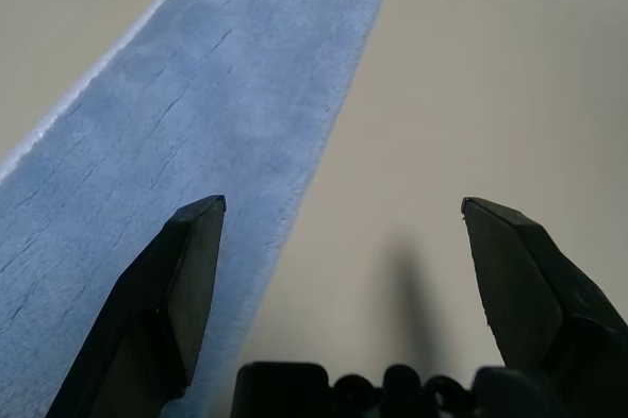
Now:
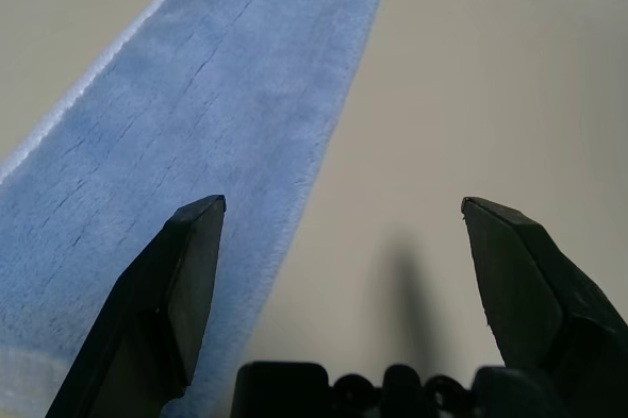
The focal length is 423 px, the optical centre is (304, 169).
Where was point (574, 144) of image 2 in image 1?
[576, 189]
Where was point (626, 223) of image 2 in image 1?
out of view
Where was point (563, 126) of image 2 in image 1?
[565, 169]
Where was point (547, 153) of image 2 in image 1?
[547, 200]
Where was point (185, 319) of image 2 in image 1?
on the gripper
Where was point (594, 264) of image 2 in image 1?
hidden
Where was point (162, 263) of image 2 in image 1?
on the gripper
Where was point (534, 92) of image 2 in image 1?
[535, 129]
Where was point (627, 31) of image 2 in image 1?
out of view
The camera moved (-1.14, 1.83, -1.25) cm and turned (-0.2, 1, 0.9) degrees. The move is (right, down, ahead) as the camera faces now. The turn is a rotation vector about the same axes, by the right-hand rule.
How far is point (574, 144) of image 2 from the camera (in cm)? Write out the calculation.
In image 1: (576, 189)
Lens distortion: small
Without the rotation = (576, 189) rotated by (0.2, -1, -0.9) degrees = (566, 183)
Shift in y = 183 - 144 = 39 px
Pixels from centre = 183 - 169 = 14 px
Depth = (focal length * move down - pixels from centre * move ahead) / shift = (423 * 1.83 - 14 * (-1.25)) / 39 = (774.09 - (-17.5)) / 39 = 791.59 / 39 = 20.3 cm
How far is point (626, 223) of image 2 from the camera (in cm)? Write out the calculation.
In image 1: out of view, so can't triangulate
Depth by eye ≈ 17.4 cm
